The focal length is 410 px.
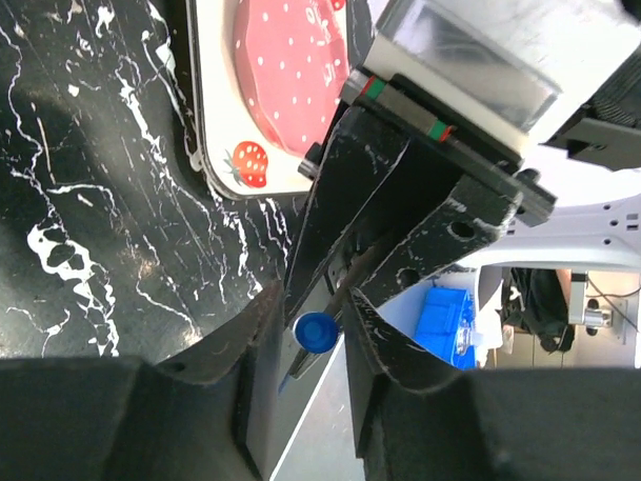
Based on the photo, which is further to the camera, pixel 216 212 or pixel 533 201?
pixel 216 212

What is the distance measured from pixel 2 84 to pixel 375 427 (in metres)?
0.248

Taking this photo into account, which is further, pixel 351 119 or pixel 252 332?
pixel 351 119

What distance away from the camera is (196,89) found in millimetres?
305

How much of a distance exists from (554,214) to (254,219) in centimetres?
31.4

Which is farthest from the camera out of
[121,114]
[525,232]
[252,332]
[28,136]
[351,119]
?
[525,232]

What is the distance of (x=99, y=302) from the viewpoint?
0.258 metres

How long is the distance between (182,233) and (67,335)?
0.106 meters

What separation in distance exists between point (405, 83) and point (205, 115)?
0.732 ft

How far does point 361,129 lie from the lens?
123 millimetres

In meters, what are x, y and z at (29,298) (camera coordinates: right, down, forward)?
(-0.160, 0.032, 0.223)

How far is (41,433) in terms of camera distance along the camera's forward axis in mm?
30

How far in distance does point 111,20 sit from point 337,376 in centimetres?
45.9

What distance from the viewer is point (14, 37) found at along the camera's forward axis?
21.4 centimetres

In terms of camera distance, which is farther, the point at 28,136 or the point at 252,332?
the point at 28,136

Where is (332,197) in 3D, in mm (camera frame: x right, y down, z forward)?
(4, -15, 145)

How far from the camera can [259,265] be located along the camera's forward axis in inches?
15.78

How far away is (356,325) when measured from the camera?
4.18 inches

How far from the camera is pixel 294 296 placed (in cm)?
17.1

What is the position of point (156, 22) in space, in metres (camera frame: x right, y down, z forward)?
(-0.117, -0.155, 0.289)

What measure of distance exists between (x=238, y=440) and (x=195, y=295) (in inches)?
10.96

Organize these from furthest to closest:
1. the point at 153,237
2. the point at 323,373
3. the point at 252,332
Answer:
the point at 323,373, the point at 153,237, the point at 252,332

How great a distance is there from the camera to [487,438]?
3.6 cm
